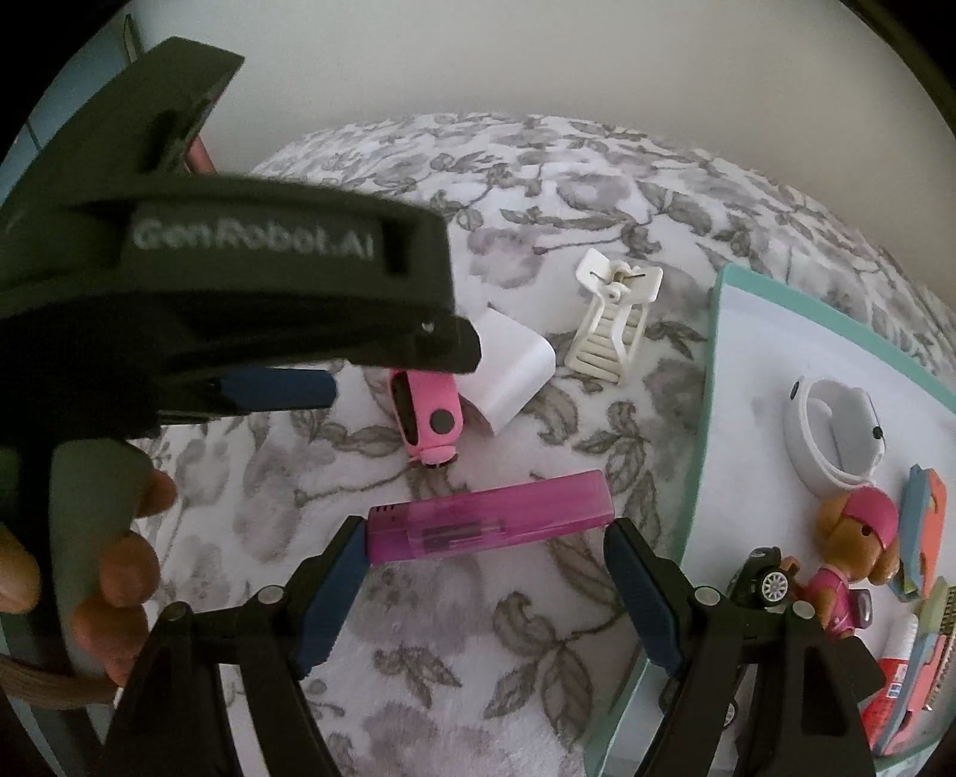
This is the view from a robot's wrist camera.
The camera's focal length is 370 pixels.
If you subtract the horizontal image position of the toy car from that of the white charger block at (514, 374), measured from the left edge, is the result positive?
=> No.
Does the toy car sit sideways between the white charger block at (514, 374) and the image's right edge?
=> Yes.
If this picture were rotated 90 degrees counterclockwise, which of the toy car or the white charger block at (514, 374) would be further left?
=> The white charger block.
